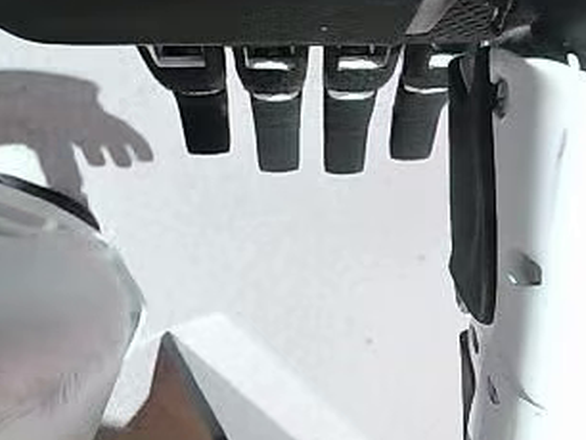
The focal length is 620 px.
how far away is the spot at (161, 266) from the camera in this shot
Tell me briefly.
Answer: Maybe 631 millimeters.
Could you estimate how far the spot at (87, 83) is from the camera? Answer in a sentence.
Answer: It's about 594 millimeters away.
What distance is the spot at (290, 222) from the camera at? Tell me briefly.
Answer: About 707 millimeters.
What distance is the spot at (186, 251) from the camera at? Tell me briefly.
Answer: About 644 millimeters from the camera.
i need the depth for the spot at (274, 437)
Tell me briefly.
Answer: Maybe 700 millimeters.
